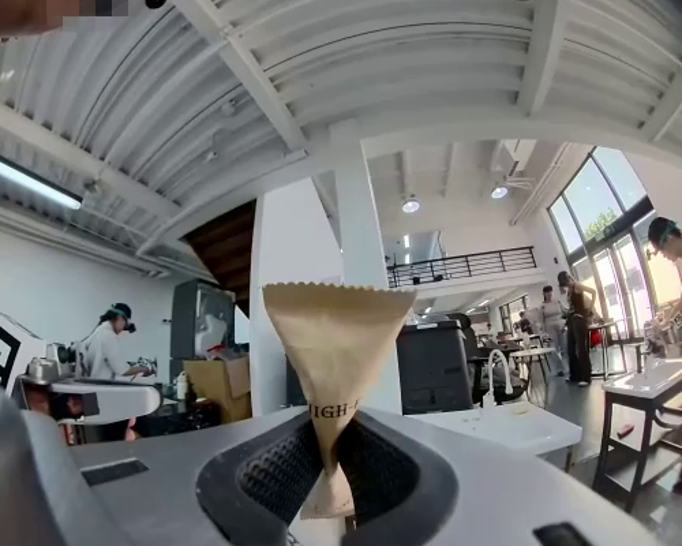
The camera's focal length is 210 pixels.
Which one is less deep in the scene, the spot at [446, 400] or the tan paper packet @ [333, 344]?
tan paper packet @ [333, 344]
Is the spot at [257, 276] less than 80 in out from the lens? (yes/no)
yes
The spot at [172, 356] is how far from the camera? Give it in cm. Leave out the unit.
168.9
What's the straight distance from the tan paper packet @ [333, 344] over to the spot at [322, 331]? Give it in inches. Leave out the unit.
0.3
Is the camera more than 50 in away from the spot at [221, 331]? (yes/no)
yes
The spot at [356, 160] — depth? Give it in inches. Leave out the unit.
51.4
